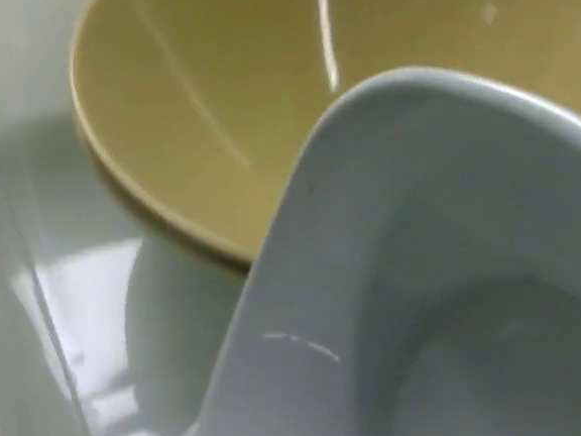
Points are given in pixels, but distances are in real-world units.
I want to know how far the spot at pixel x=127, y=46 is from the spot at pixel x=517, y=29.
Straight line: 163mm.
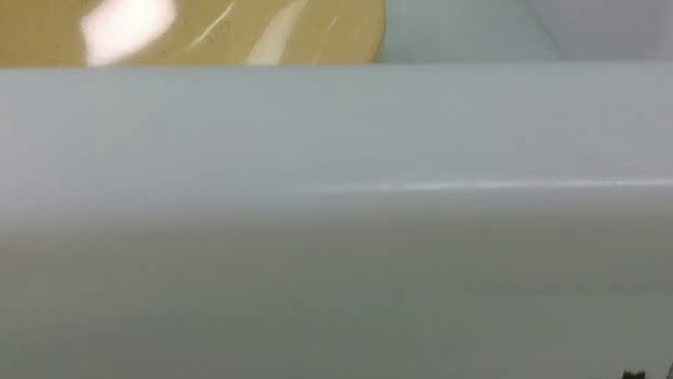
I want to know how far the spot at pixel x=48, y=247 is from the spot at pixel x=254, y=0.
Straight line: 228mm.
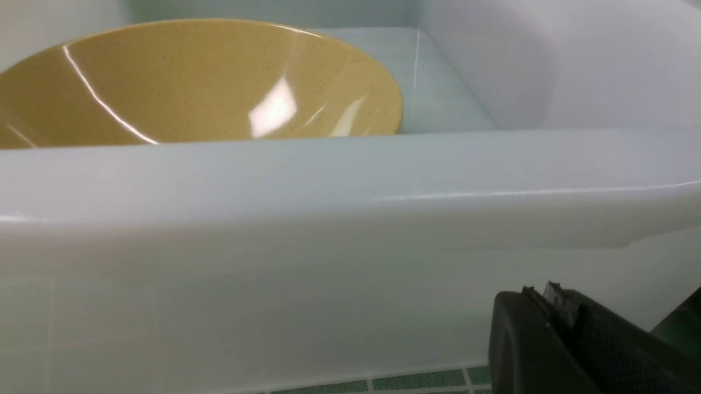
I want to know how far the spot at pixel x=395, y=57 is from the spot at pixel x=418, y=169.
Straight line: 428mm.
